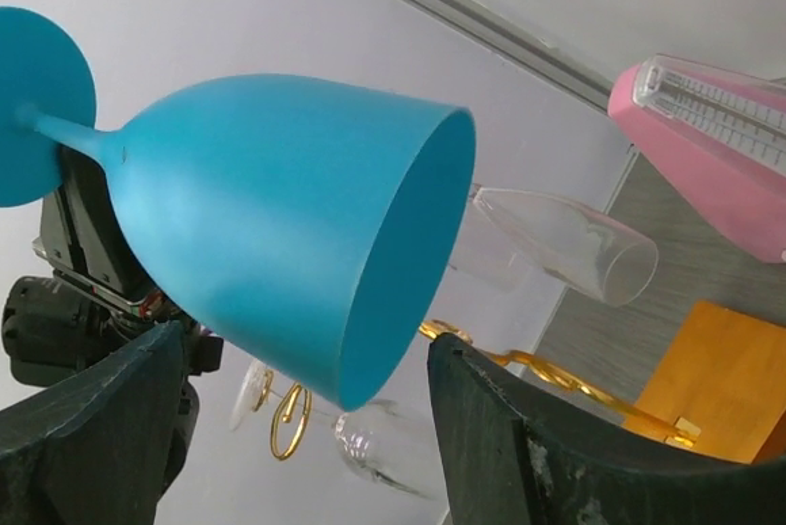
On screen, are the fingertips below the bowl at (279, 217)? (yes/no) Yes.
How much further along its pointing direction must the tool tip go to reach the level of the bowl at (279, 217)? It's 1.0 centimetres.
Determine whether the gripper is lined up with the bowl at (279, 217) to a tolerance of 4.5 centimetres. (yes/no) Yes.
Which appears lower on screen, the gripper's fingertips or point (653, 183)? The gripper's fingertips are lower in the photo.
